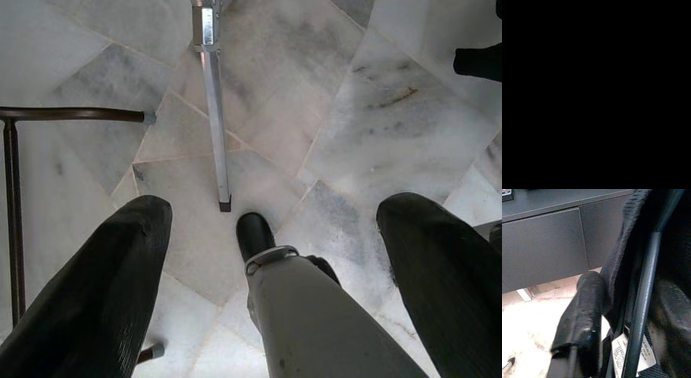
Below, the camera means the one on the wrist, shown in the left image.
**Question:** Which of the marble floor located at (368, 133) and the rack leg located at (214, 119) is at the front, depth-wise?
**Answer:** rack leg

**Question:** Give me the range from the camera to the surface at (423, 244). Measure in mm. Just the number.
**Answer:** 78

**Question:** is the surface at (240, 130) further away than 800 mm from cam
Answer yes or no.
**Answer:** No.

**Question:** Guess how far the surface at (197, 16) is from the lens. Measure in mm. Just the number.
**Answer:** 278

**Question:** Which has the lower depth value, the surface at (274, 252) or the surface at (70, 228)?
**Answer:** surface at (274, 252)

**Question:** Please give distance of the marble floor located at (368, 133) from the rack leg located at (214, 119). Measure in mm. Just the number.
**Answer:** 357

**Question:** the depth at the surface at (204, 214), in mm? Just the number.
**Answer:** 613

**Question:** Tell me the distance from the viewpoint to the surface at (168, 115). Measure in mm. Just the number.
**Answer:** 609

